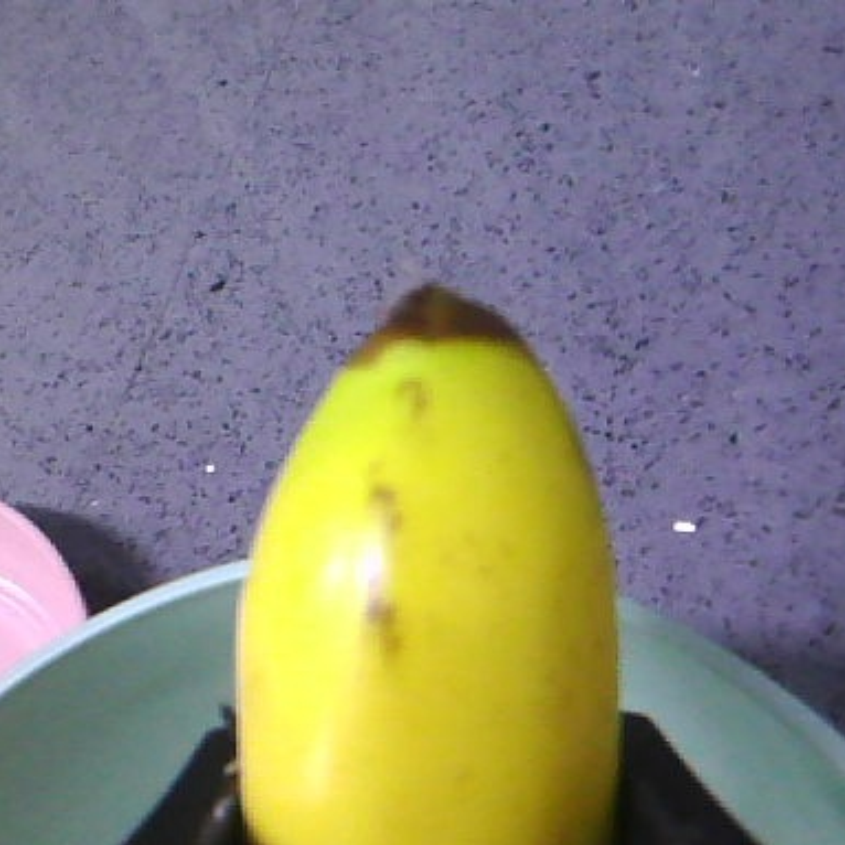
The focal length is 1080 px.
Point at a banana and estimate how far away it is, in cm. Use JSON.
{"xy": [426, 607], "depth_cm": 8.7}
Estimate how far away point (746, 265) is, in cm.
29.2
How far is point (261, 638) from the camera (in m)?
0.095
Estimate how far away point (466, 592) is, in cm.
8.8
